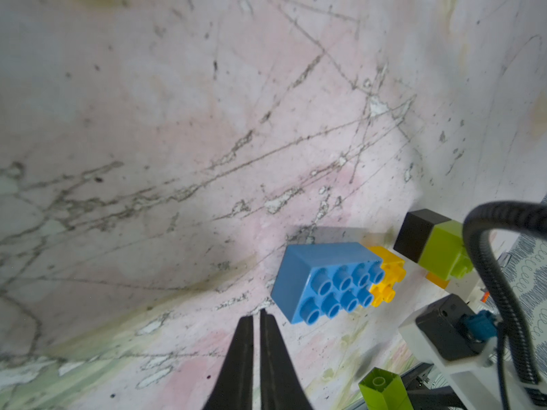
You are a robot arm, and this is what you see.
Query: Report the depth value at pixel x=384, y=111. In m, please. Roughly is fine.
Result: Approx. 0.12 metres
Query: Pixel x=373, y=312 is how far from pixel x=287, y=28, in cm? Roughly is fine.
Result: Approx. 22 centimetres
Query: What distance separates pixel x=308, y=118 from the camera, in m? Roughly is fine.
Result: Approx. 0.10 metres
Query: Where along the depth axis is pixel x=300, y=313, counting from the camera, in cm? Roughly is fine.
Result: Approx. 11 centimetres
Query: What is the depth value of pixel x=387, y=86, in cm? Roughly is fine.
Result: Approx. 12 centimetres
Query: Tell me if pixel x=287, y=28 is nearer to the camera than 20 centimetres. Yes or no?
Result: Yes
